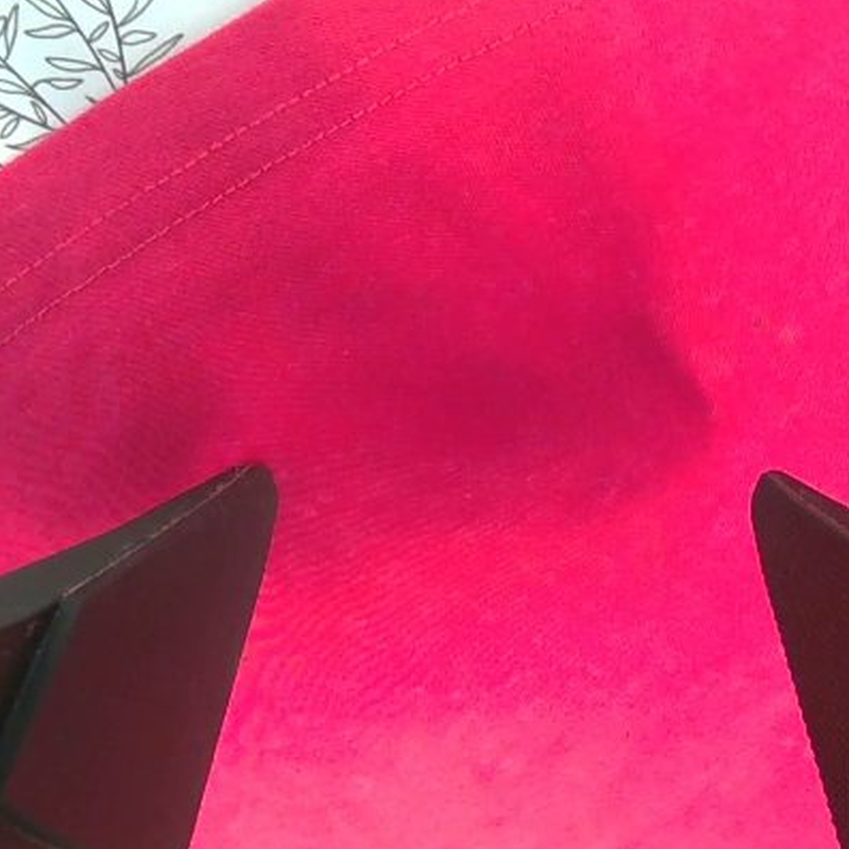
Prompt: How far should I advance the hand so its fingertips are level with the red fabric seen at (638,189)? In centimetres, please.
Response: 3.4

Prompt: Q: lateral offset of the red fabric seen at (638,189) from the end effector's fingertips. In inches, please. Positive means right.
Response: 0.9

